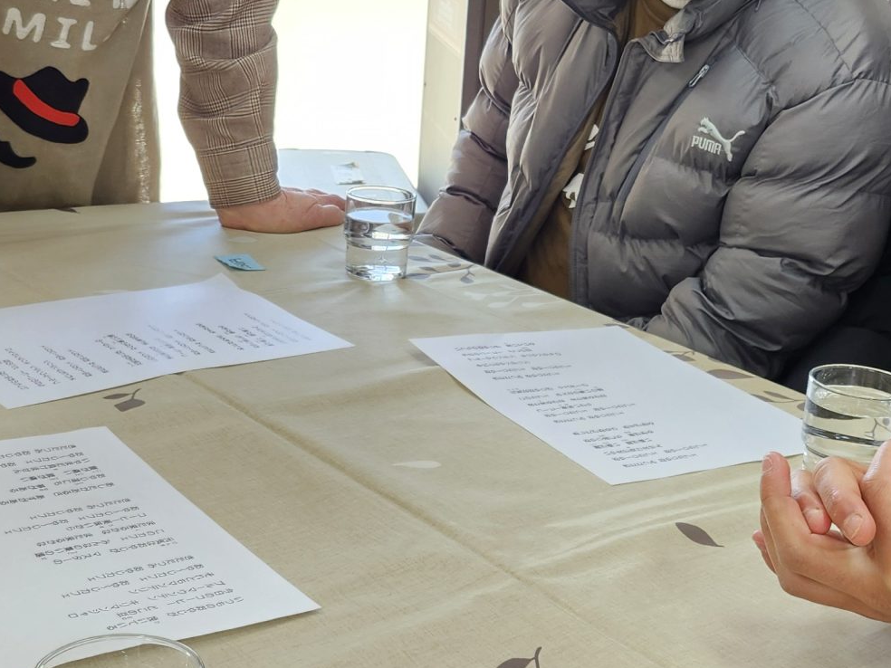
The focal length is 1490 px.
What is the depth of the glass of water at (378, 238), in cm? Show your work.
Endpoints: (378, 185), (378, 281)
Physical size ≈ 9.6 cm
Size in pixels = 281 − 185 = 96 px
Distance from the camera = focal length × physical size ÷ size in pixels = 1490 × 9.6 ÷ 96 = 149.0 cm
